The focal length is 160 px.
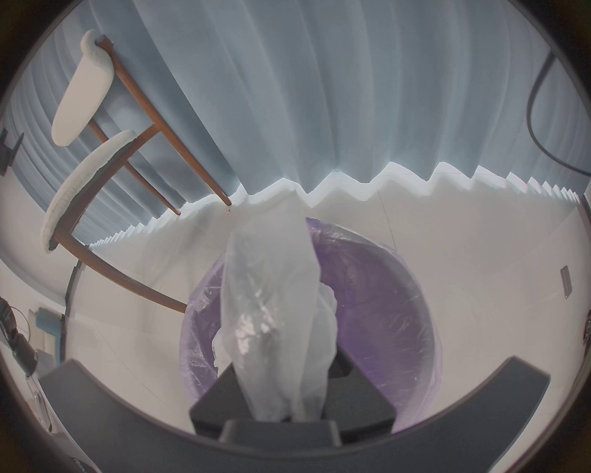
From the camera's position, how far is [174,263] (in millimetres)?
538

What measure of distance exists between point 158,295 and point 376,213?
61.5 centimetres

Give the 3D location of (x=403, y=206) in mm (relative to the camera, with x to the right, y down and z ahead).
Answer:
(317, -87, 405)

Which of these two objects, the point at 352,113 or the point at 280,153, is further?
the point at 280,153

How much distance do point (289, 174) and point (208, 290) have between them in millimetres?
453

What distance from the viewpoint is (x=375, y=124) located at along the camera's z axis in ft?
0.953

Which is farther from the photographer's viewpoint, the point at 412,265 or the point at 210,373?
the point at 412,265

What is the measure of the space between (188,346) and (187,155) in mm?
524

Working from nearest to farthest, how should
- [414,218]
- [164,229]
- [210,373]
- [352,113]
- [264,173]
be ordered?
[210,373] < [352,113] < [414,218] < [264,173] < [164,229]

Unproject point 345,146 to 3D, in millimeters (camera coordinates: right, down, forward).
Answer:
(142, -254, 398)

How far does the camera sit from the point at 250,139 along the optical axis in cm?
42.3

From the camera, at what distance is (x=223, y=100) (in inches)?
12.14

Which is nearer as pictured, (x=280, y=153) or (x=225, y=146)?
(x=225, y=146)

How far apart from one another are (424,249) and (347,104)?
39.4cm

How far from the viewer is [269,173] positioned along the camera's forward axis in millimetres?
536

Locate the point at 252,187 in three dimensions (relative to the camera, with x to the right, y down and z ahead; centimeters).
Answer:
(-15.3, -17.8, 54.7)

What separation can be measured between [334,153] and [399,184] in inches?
9.35

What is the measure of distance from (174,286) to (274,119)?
0.625 meters

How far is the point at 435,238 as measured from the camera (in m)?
0.330

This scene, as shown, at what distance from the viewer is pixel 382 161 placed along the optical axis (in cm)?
40.8

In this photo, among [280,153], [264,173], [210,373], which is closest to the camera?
[210,373]

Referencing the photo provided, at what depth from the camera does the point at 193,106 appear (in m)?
0.285

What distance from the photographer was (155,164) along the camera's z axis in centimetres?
47.5
